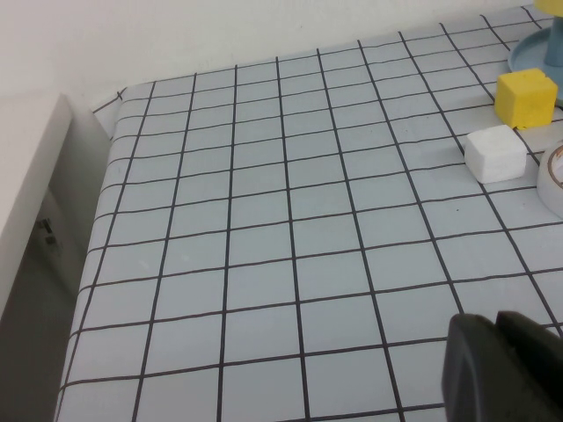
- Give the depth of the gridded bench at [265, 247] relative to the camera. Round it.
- 0.37 metres
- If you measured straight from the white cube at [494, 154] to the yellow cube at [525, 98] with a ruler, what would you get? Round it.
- 0.08 metres
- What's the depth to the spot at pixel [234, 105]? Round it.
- 0.55 metres
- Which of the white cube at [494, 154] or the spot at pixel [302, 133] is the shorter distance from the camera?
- the white cube at [494, 154]
